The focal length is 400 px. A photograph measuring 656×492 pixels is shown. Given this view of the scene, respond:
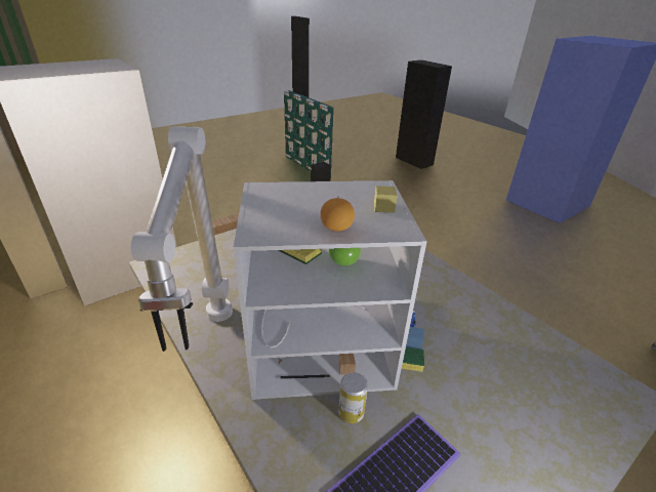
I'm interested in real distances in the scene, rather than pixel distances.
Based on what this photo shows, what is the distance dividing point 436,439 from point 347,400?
0.765 ft

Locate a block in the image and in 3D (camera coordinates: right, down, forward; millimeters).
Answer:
(346, 363), at (52, 323, 1095)

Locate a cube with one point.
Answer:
[385,199]

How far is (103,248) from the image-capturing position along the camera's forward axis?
84.59 inches

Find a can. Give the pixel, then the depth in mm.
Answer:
[353,398], 940 mm

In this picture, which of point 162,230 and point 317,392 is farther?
point 317,392

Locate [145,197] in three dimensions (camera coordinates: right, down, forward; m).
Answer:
(-0.992, -0.264, 2.157)

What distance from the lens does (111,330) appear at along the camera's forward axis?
209.2cm

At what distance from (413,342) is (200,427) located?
1.035 m

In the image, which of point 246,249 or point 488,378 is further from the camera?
point 488,378

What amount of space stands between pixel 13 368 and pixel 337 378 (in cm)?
170.6

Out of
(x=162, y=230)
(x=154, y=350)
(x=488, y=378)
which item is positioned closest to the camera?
(x=162, y=230)

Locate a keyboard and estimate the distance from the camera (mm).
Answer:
[402,462], 907 mm

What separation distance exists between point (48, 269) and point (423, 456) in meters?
2.270

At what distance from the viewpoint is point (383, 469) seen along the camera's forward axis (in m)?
0.895

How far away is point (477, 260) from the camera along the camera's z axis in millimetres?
2727

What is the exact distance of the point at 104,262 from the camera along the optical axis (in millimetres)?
2188

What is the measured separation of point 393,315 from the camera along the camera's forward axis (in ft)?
3.504

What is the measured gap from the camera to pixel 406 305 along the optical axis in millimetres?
943

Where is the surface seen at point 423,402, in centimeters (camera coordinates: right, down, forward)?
(25.5, 41.6, 105.9)

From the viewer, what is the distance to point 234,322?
128.3 cm
